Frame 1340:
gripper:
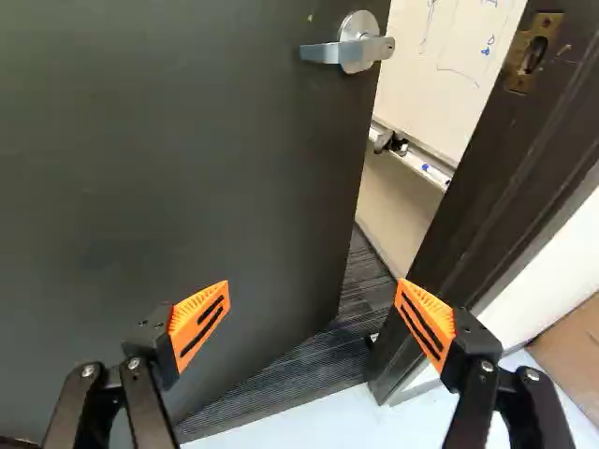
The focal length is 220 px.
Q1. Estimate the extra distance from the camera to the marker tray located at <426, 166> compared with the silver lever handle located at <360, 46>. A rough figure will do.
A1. approximately 426 mm

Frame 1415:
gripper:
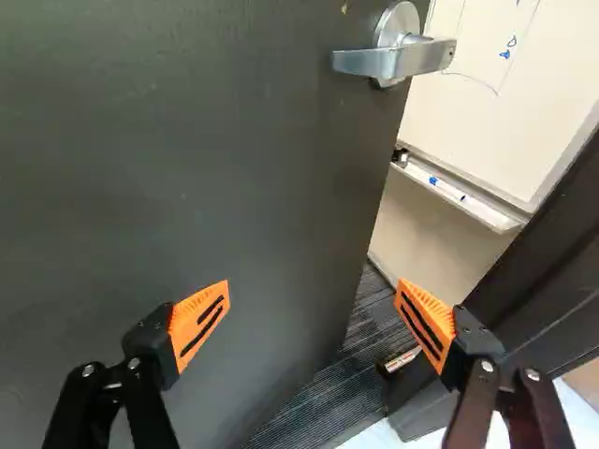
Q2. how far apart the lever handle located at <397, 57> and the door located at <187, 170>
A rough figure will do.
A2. approximately 212 mm

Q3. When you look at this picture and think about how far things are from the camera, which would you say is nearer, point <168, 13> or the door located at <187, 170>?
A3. point <168, 13>

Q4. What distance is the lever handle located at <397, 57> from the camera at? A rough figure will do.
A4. approximately 197 mm

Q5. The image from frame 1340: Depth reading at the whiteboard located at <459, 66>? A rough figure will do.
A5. approximately 584 mm

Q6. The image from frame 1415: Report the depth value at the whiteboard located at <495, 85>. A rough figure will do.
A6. approximately 491 mm

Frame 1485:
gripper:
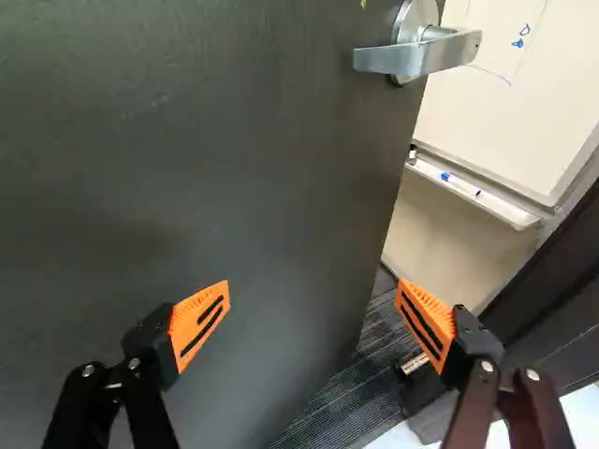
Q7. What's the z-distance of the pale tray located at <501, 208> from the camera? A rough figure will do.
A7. approximately 534 mm

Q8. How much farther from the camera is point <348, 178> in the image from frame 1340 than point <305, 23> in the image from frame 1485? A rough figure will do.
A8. 371 mm

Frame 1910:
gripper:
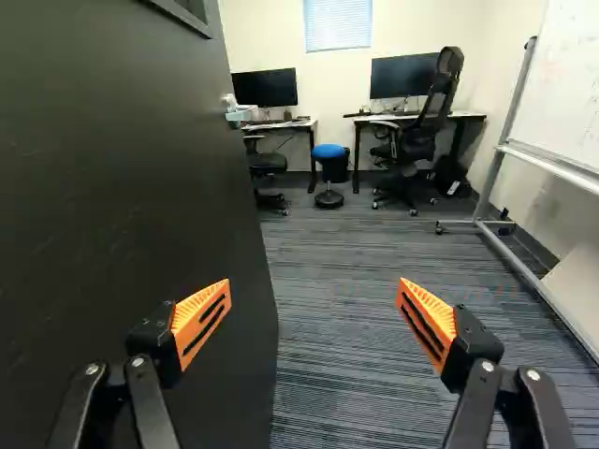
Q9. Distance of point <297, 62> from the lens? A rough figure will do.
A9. approximately 2506 mm

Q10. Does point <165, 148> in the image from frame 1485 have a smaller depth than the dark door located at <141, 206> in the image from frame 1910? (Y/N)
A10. Y

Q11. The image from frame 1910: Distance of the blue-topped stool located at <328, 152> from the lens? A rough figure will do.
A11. approximately 1995 mm

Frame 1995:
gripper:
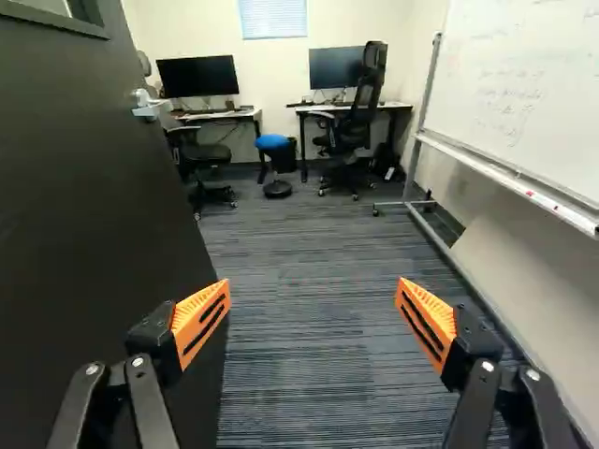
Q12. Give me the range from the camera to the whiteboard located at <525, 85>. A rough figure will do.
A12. approximately 815 mm

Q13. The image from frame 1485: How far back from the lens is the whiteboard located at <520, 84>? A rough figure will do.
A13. approximately 454 mm

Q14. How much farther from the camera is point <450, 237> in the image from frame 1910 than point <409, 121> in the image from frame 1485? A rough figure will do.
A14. 1396 mm

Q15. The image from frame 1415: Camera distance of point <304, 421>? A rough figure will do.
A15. approximately 754 mm

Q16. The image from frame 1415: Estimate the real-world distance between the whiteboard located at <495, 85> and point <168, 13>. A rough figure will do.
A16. approximately 653 mm

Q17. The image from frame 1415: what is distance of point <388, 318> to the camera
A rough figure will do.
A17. approximately 1040 mm

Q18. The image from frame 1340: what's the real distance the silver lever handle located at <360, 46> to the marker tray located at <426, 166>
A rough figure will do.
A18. approximately 534 mm

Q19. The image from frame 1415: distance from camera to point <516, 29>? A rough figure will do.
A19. approximately 426 mm

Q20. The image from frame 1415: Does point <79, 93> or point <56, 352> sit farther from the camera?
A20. point <56, 352>

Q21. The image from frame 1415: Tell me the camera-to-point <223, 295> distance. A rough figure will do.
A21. approximately 184 mm

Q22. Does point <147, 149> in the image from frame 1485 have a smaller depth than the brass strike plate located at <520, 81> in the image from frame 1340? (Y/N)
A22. Y

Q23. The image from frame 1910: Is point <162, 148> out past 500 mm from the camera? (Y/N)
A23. N

